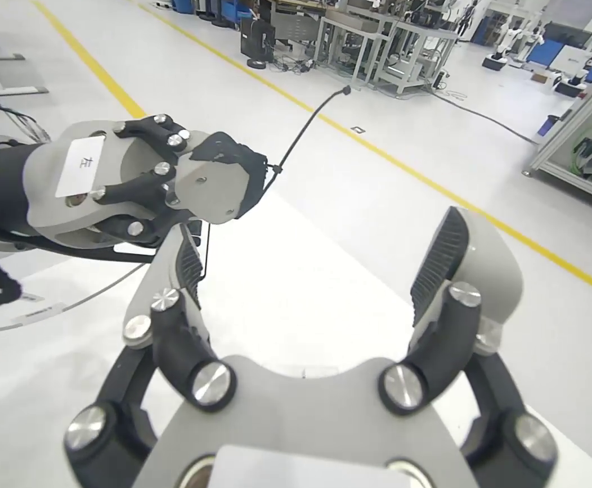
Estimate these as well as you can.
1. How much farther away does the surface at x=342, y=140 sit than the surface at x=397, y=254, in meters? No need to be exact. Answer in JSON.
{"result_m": 0.72}
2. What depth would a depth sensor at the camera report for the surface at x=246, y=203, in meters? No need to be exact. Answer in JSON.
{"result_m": 0.16}
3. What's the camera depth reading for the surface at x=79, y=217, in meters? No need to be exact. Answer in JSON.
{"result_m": 0.13}
